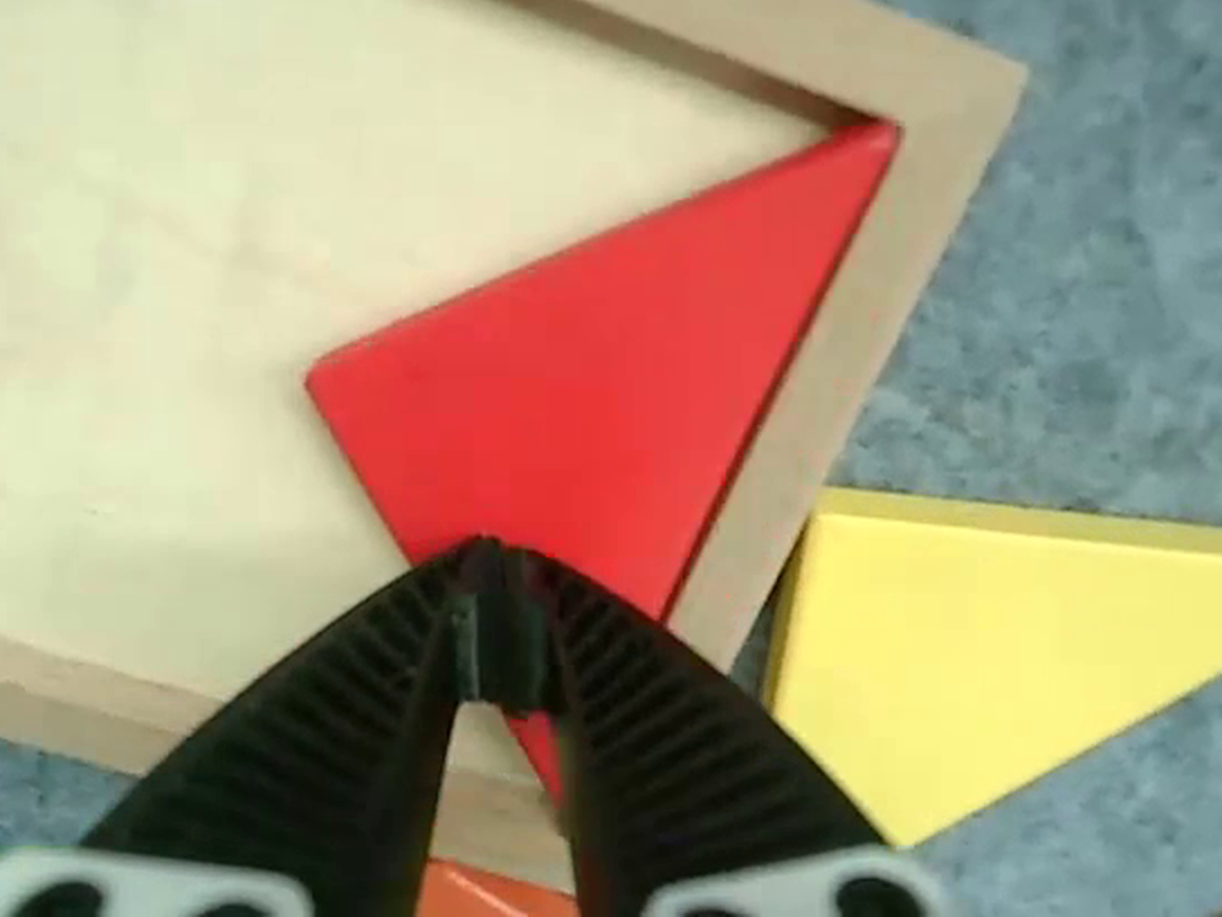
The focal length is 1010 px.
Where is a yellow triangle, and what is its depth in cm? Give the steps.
Position in the image: (996, 625)
Edges: (763, 654), (1179, 697)
Size in the image = sqrt((1179 - 763)^2 + (697 - 654)^2) = 418 px
True size: about 5.2 cm
Depth = focal length * true size / size in the image = 1010 * 5.2 / 418 = 12.6 cm
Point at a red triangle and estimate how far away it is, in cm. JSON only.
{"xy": [605, 387], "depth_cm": 11.6}
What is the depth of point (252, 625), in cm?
13.4
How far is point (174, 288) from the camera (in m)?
0.12
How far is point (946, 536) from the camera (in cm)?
12.0
